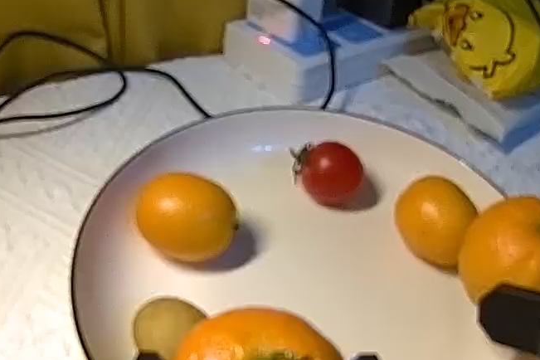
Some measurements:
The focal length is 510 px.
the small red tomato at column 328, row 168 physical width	28 mm
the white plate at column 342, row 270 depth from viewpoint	193 mm
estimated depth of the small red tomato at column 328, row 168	201 mm
